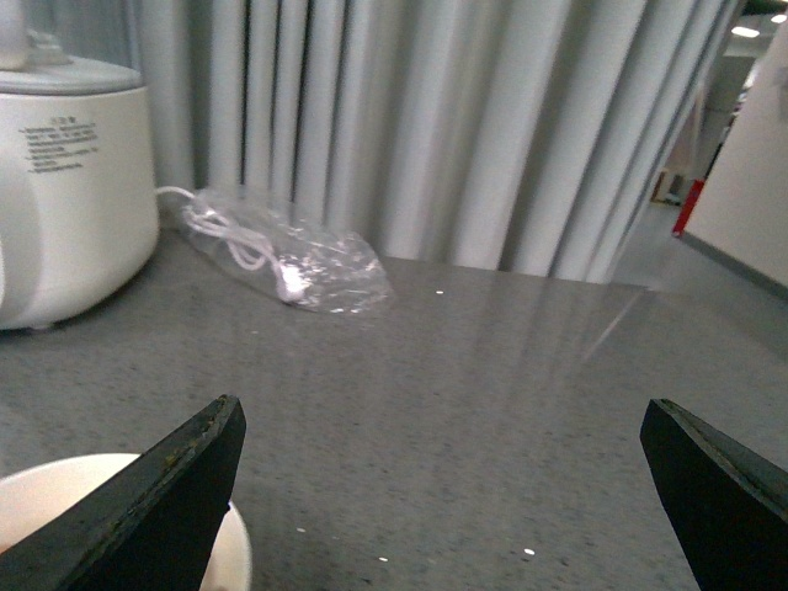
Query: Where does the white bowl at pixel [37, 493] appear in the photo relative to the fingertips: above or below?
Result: Below.
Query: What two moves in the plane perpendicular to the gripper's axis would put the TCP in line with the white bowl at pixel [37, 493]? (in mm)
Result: Left 151 mm and down 94 mm.
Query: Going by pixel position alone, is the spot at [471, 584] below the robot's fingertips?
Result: Yes.
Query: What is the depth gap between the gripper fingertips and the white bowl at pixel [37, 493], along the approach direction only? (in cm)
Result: About 5.3 cm.
